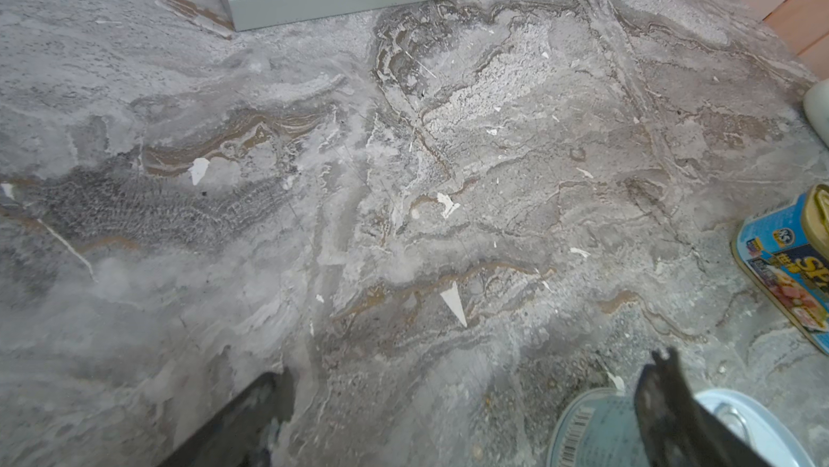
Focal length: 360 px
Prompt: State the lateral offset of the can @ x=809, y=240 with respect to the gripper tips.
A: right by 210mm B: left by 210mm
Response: A

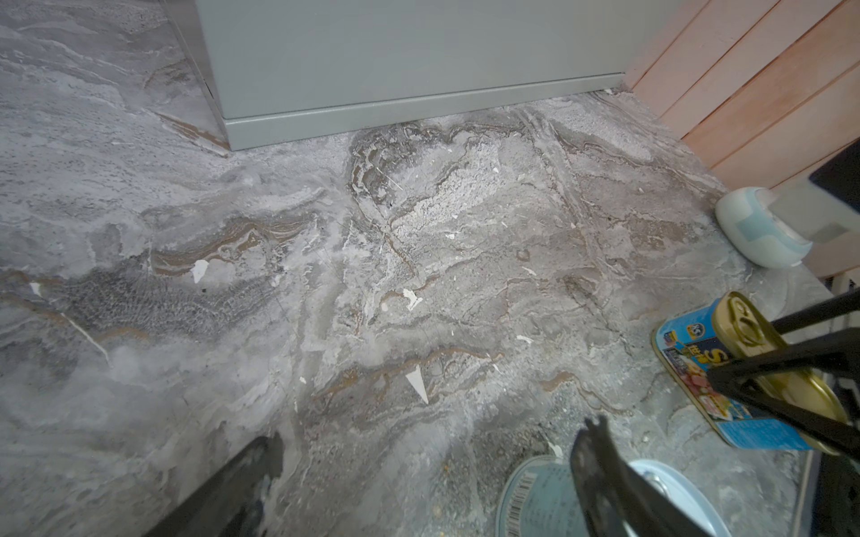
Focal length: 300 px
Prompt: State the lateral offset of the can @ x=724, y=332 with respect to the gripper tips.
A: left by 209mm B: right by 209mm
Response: B

